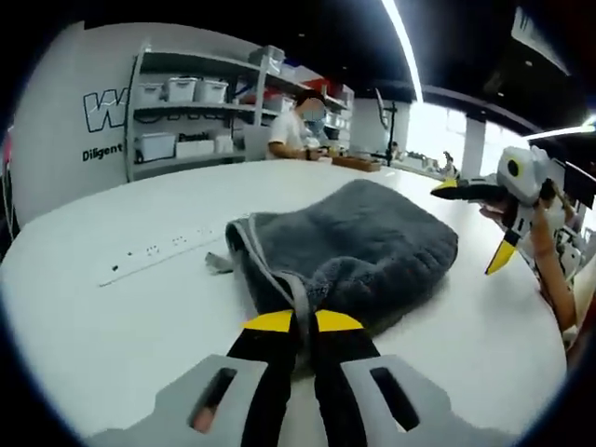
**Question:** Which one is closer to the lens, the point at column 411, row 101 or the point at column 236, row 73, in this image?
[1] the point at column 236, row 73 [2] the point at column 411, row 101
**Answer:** [1]

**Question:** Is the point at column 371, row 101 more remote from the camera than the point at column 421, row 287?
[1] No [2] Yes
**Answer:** [2]

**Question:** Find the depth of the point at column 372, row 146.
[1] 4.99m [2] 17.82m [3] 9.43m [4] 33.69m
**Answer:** [1]

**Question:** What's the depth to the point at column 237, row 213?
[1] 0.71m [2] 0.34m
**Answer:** [2]

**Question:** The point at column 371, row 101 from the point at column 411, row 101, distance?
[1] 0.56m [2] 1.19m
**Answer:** [2]

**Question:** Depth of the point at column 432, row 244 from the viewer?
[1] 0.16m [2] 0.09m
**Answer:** [1]

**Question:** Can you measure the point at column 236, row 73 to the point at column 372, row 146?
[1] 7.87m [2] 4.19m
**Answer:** [2]

